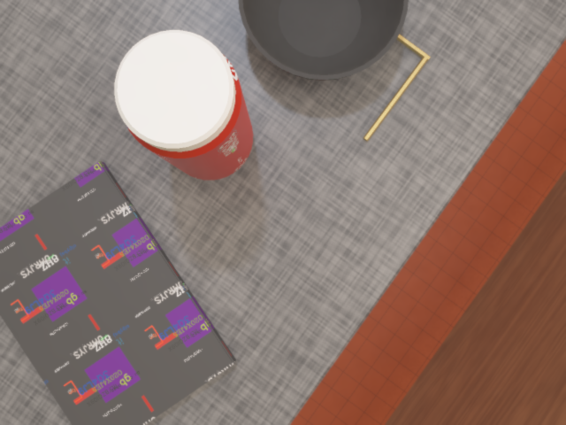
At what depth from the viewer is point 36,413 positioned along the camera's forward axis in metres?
0.412

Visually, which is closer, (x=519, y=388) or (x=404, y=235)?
(x=404, y=235)

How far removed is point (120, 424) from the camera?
1.314 ft

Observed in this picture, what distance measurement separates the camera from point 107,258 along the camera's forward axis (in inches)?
15.94

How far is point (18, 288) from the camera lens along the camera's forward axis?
0.404m

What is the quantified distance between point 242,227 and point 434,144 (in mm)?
153

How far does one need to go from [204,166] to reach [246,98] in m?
0.106

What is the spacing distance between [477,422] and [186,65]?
2.287ft

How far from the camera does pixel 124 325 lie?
403 mm

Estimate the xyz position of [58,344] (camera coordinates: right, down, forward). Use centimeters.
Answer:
(-15.7, 9.3, 40.2)

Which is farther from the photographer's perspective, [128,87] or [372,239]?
[372,239]

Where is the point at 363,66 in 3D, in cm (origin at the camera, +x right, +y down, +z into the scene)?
(5.3, -9.7, 38.0)

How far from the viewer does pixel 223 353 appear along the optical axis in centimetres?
40.2

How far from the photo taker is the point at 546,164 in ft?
3.620

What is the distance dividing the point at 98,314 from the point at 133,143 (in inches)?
4.91

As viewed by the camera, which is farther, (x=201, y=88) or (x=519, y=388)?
(x=519, y=388)

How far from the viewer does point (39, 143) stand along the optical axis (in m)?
0.419
